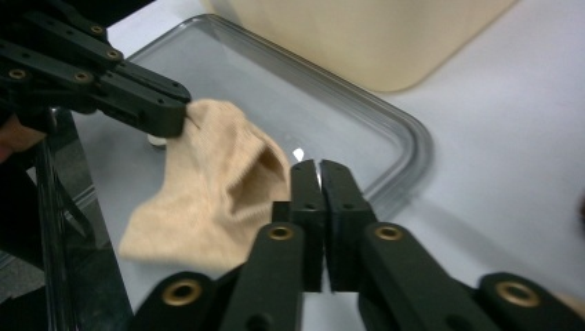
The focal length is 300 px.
Query: Depth ordering question: point 130,51 in front of point 151,170 relative to the camera?
Result: No
Query: Say whether point 309,21 is located less than 10 cm from the camera that shot this.
Result: No
Query: What depth does the camera see point 311,195 at? No need to be exact.
Result: Maybe 8 cm.
Query: depth from camera for point 457,79
No need to be exact.
Result: Approximately 17 cm.
Query: Which is further into the scene, point 236,208 or point 84,29?
Result: It's point 84,29.
